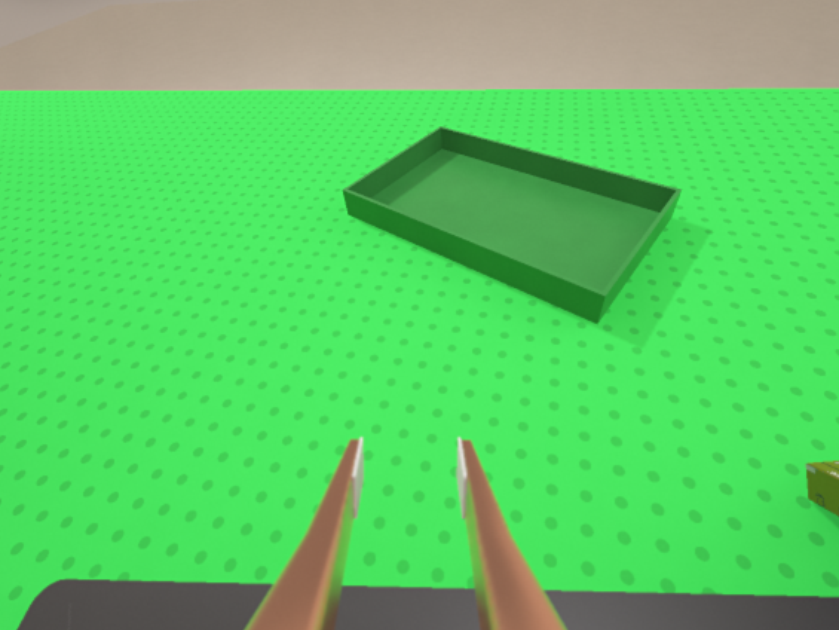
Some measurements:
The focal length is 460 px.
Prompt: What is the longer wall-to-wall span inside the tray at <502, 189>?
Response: 6.8 inches.

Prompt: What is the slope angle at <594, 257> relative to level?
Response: 0 degrees.

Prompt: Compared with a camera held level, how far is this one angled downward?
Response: 47 degrees.

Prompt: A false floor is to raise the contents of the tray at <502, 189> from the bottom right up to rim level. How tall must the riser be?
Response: 0.7 inches.

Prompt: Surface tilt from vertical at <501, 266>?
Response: 0 degrees.

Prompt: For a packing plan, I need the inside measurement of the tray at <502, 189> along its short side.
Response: 4.0 inches.

